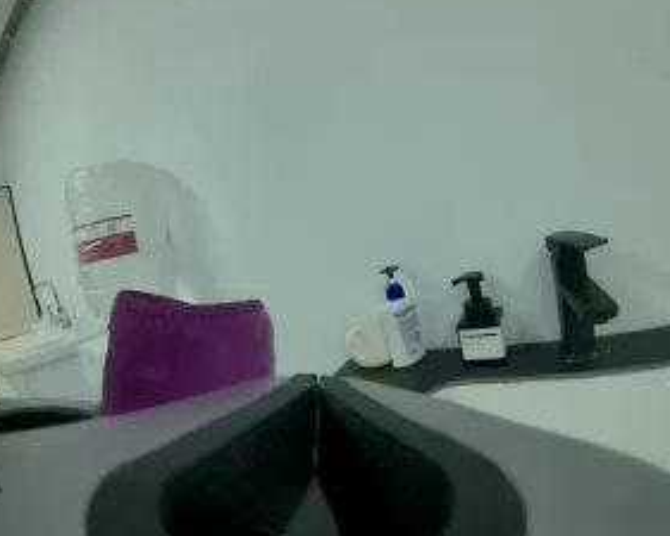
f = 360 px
**Question:** If I drew a straight line from the point at x=32, y=184 to the point at x=375, y=351, how long would it be? Measure in centimetres.
**Answer:** 220.8

**Question:** How much farther away does the point at x=194, y=291 sit than the point at x=559, y=15? Measure in centimetres.
**Answer:** 59.9

**Question:** Can you tell me which is farther away, the point at x=32, y=184 or the point at x=454, y=222?
**Answer:** point at x=32, y=184

**Question:** How much distance separates the camera from the point at x=149, y=303? Measure in centimetres.
**Answer:** 11.6

